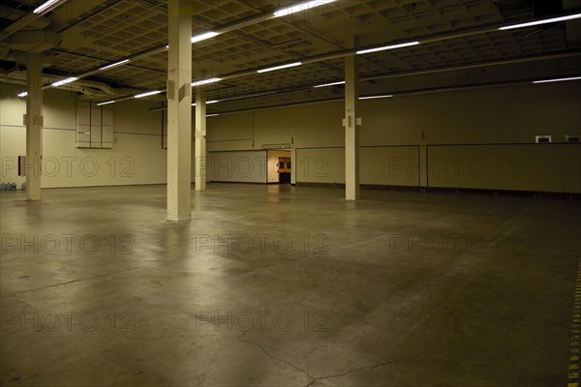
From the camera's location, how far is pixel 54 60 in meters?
16.2

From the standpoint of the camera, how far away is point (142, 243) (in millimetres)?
6305

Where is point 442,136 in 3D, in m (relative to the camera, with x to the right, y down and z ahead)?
(7.27, -2.72, 18.48)

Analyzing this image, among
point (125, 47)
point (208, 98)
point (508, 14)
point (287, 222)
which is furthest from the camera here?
point (208, 98)

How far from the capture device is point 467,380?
89.8 inches

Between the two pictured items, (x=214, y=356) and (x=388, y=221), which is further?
(x=388, y=221)

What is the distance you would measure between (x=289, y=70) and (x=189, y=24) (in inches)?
347

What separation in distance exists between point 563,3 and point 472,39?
14.6 feet

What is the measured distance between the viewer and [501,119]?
16984 mm

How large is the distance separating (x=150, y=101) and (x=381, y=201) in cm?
1793

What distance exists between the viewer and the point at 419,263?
5.10 metres

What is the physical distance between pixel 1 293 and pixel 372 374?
361cm

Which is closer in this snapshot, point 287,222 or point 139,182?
point 287,222

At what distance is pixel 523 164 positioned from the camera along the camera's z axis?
54.7 feet

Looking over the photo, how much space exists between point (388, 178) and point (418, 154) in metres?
2.04

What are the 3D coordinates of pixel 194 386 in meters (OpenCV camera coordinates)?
(-0.55, 1.11, 2.21)

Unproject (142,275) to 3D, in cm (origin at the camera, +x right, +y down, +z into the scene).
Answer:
(-171, 95, 447)

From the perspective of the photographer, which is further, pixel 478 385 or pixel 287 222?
pixel 287 222

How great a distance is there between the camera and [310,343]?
277cm

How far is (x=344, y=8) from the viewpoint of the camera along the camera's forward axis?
10766 mm

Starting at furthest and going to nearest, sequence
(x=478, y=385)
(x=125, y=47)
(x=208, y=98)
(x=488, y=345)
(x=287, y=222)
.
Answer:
(x=208, y=98)
(x=125, y=47)
(x=287, y=222)
(x=488, y=345)
(x=478, y=385)

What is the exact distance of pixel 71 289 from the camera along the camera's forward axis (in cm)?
390

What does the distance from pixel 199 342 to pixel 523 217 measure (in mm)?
9638
